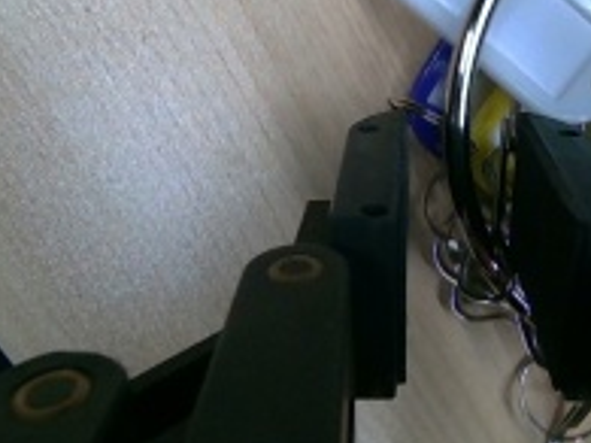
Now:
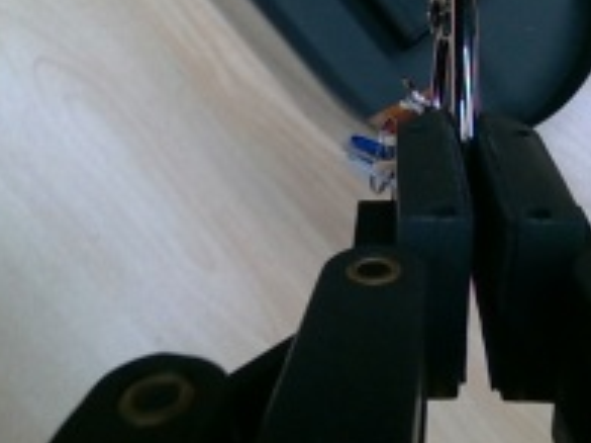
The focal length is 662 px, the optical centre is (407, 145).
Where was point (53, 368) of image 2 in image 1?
[236, 175]
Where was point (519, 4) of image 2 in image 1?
out of view
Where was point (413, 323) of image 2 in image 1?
on the gripper
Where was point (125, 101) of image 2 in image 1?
out of view
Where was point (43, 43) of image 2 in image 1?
out of view
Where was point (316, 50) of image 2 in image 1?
out of view
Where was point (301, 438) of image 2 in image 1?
on the gripper
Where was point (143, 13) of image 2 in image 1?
out of view
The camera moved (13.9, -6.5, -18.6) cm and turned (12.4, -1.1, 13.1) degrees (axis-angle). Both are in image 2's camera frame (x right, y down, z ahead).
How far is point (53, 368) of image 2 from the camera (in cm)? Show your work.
In image 1: (236, 175)
Lens distortion: small
Without the rotation = (236, 175) rotated by (-12.4, 1.1, -13.1) degrees = (271, 359)
Shift in x = 271 - 53 = 218 px
Pixels from centre = 271 - 407 = -136 px
Depth = (focal length * move right - pixels from centre * move ahead) / shift = (662 * 13.9 - (-136) * (-18.6)) / 218 = (9201.8 - 2529.6) / 218 = 6672.2 / 218 = 30.6 cm
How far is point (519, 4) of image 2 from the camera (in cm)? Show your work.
In image 1: out of view, so can't triangulate
Estimated depth ~ 33.3 cm
